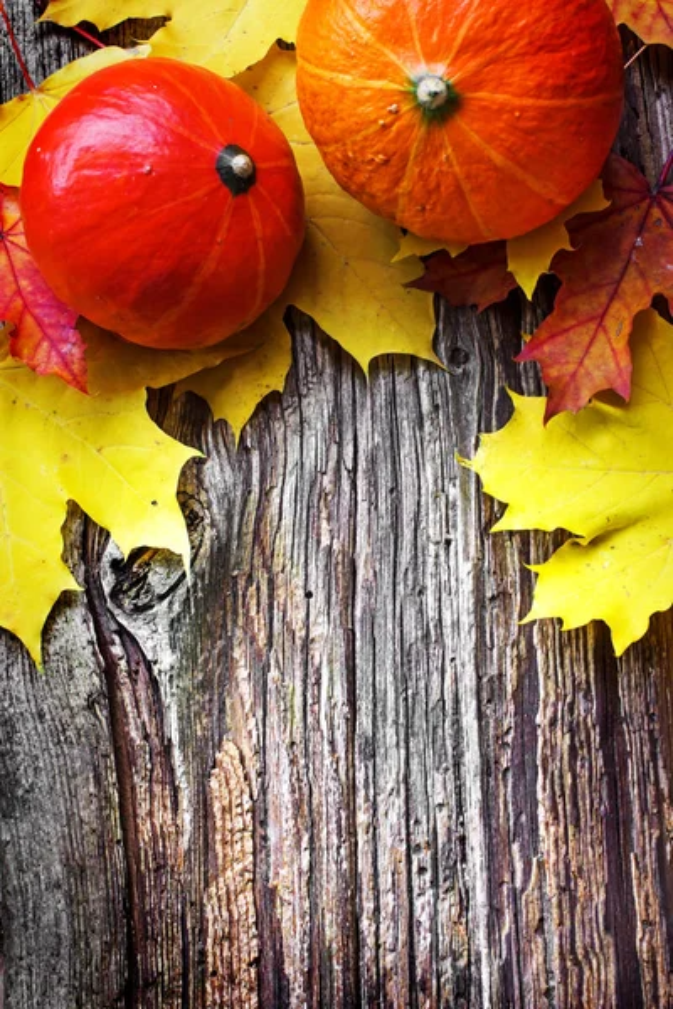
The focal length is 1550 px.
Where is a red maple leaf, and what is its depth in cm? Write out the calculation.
Location: (468, 276)
Edges: (408, 285), (508, 273)
Size in pixels = √((508 − 408)² + (285 − 273)²) = 101 px
Actual size ≈ 5.8 cm
Depth = focal length × actual size ÷ size in pixels = 1550 × 5.8 ÷ 101 = 89.0 cm
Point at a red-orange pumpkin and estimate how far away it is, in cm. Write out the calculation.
Location: (162, 202)
Edges: (78, 84), (249, 320)
Size in pixels = √((249 − 78)² + (320 − 84)²) = 291 px
Actual size ≈ 15.5 cm
Depth = focal length × actual size ÷ size in pixels = 1550 × 15.5 ÷ 291 = 82.6 cm
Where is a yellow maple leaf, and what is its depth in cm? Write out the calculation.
Location: (342, 246)
Edges: (261, 61), (392, 350)
Size in pixels = √((392 − 261)² + (350 − 61)²) = 317 px
Actual size ≈ 18.2 cm
Depth = focal length × actual size ÷ size in pixels = 1550 × 18.2 ÷ 317 = 89.0 cm
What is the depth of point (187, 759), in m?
0.895
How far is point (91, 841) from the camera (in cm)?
89.1
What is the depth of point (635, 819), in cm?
89.2
